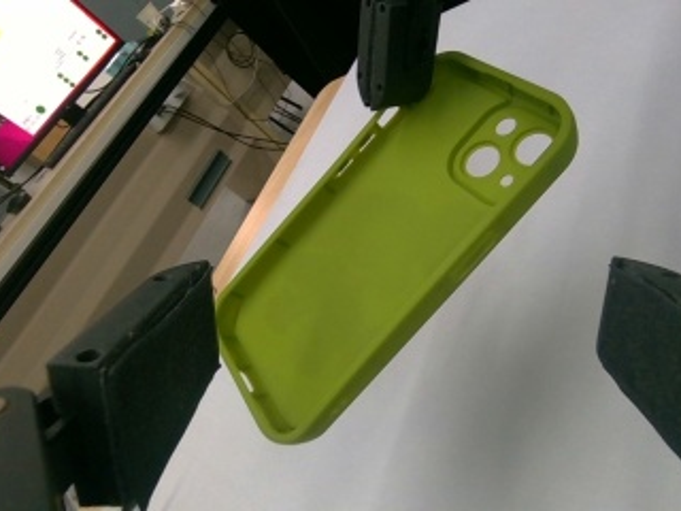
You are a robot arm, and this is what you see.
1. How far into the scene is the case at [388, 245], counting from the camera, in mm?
Approx. 179 mm
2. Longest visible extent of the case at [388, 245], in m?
Approx. 0.157 m
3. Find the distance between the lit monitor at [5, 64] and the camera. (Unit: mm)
Approx. 1467 mm
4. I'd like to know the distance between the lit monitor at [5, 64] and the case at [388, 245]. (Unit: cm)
Approx. 182.9 cm
